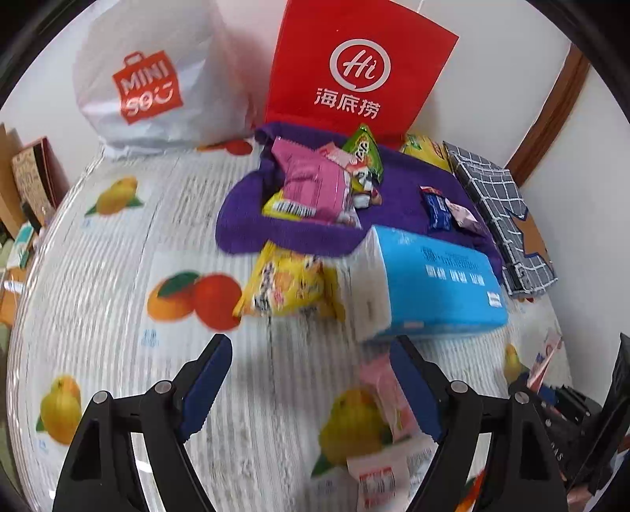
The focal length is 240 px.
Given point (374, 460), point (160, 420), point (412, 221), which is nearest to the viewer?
point (160, 420)

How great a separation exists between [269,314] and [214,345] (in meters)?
0.09

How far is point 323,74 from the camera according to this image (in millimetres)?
242

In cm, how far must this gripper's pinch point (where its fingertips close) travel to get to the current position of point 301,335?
5.9

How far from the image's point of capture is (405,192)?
1.089ft

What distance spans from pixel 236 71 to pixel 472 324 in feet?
1.31

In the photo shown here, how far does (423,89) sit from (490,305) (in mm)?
306

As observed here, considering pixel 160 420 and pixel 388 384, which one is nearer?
pixel 160 420

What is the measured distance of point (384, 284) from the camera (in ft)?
0.55

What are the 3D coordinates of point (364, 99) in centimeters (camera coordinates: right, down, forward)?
(7.7, -24.9, 27.4)

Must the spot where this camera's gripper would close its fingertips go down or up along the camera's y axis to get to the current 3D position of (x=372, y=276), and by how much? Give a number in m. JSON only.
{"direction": "up", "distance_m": 0.032}

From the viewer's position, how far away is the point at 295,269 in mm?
169

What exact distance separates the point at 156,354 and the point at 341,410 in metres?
0.15

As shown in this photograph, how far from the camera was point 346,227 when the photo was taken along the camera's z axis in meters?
0.21

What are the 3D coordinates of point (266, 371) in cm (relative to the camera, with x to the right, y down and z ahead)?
(-3.2, 7.2, 16.6)

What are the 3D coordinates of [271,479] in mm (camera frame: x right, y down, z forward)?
(-27, 141, 120)

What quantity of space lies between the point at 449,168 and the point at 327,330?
416 millimetres

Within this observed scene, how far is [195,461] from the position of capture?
11.4 cm

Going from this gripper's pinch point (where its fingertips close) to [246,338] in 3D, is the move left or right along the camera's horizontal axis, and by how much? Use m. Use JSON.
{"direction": "left", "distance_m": 0.049}

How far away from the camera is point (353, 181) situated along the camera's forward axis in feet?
0.78

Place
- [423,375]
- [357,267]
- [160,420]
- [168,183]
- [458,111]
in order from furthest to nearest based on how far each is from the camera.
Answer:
[458,111], [168,183], [357,267], [423,375], [160,420]

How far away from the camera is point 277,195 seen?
0.702 ft

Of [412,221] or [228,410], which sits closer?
[228,410]

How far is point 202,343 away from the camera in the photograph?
163mm

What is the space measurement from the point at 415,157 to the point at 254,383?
408mm

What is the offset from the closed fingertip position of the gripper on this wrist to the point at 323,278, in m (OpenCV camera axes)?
(0.009, -0.032, 0.028)

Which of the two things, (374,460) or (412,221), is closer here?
(374,460)
